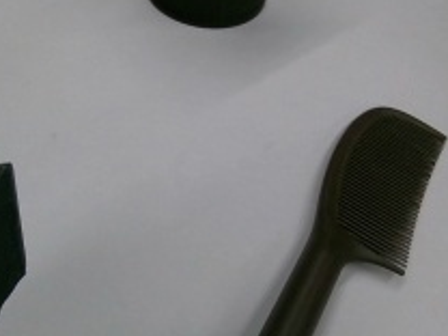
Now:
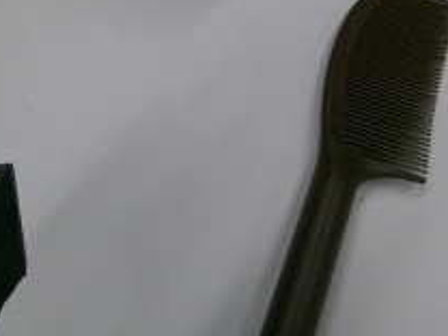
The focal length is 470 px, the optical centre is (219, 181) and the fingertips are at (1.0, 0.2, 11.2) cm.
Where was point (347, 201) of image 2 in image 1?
[334, 275]
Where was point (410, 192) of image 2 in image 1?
[390, 281]
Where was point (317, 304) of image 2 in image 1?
out of view
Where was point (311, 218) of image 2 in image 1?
[299, 281]
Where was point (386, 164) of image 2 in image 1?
[372, 252]
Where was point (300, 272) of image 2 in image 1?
[284, 327]
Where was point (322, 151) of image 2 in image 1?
[316, 227]
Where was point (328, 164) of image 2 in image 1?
[321, 238]
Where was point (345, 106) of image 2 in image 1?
[341, 194]
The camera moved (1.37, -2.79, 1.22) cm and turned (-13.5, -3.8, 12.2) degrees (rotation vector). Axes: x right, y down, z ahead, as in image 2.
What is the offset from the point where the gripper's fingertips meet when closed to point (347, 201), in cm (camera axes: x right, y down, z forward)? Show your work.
Same point in image 1: (334, 275)
Lens distortion: small
With the camera's turn undone = (334, 275) rotated by (13.5, 3.8, -12.2) degrees = (372, 135)
Disparity in y = 135 - 201 = -66 px
Pixels from centre = 135 - 181 = -46 px
Depth = (focal length × move down - pixels from centre × move ahead) / disparity = (470 × (-2.79) - (-46) × 1.22) / (-66) = (-1311.3 - (-56.12)) / (-66) = -1255.18 / (-66) = 19.0 cm
Right of the camera = (x - centre x) × depth / focal length = (347 - 219) × 19.0 / 470 = 5.2 cm
Down from the camera = (y - centre y) × depth / focal length = (201 - 181) × 19.0 / 470 = 0.8 cm
From the fingertips = (right, down, depth) - fingertips = (5.2, 0.8, 19.0) - (1.0, 0.2, 11.2) = (4.2, 0.6, 7.8) cm
If I closed now, would that point be between the fingertips? no
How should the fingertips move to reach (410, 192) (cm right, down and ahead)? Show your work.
Same point in image 1: (390, 281)
Lens distortion: small
With the camera's turn undone = (390, 281) rotated by (13.5, 3.8, -12.2) degrees = (430, 129)
Disparity in y = 129 - 192 = -63 px
Pixels from centre = 129 - 181 = -52 px
Depth = (focal length × move down - pixels from centre × move ahead) / disparity = (470 × (-2.79) - (-52) × 1.22) / (-63) = (-1311.3 - (-63.44)) / (-63) = -1247.86 / (-63) = 19.8 cm
Right of the camera = (x - centre x) × depth / focal length = (410 - 219) × 19.8 / 470 = 8.0 cm
Down from the camera = (y - centre y) × depth / focal length = (192 - 181) × 19.8 / 470 = 0.5 cm
From the fingertips = (right, down, depth) - fingertips = (8.0, 0.5, 19.8) - (1.0, 0.2, 11.2) = (7.0, 0.3, 8.6) cm
If I closed now, would that point be between the fingertips? no
